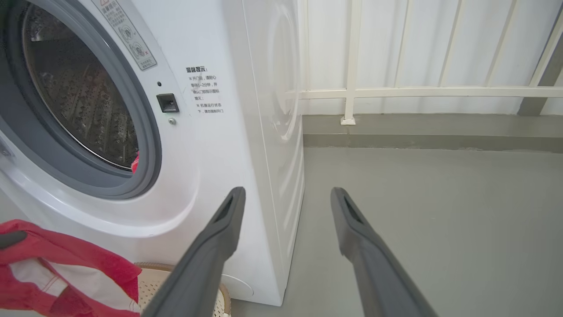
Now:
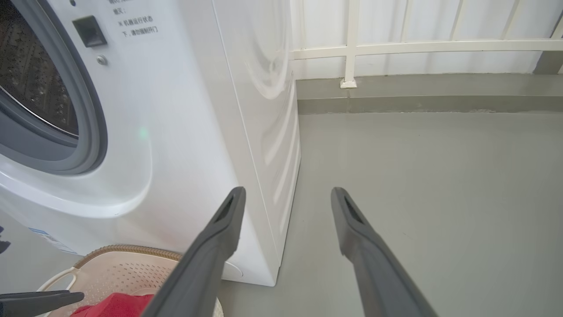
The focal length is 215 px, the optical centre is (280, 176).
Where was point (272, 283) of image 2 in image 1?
[279, 303]
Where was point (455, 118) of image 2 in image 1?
[446, 155]
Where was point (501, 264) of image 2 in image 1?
[487, 290]
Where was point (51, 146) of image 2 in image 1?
[100, 174]
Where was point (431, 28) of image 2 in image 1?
[421, 75]
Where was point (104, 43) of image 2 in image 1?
[177, 110]
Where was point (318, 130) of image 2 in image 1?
[321, 162]
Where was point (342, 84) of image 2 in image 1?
[342, 121]
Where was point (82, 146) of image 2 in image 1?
[136, 177]
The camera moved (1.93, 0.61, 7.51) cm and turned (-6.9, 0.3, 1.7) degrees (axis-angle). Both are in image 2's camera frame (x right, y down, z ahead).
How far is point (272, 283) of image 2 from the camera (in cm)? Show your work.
Same point in image 1: (279, 303)
Lens distortion: small
Without the rotation = (279, 303) rotated by (6.9, -0.3, -1.7) degrees = (281, 270)
Parallax in y = 270 − 283 = -13 px
Pixels from centre = 270 − 176 = 94 px
Depth = (focal length × move down − pixels from centre × move ahead) ÷ parallax = (215 × 0.61 − 94 × 7.51) ÷ (-13) = (131.15 − 705.94) ÷ (-13) = -574.79 ÷ (-13) = 44.2 cm
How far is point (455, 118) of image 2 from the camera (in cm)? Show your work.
Same point in image 1: (446, 155)
Lens distortion: small
Without the rotation = (446, 155) rotated by (6.9, -0.3, -1.7) degrees = (447, 124)
Parallax in x = 447 − 455 = -8 px, too small to triangulate
Depth by eye ≈ 87.4 cm
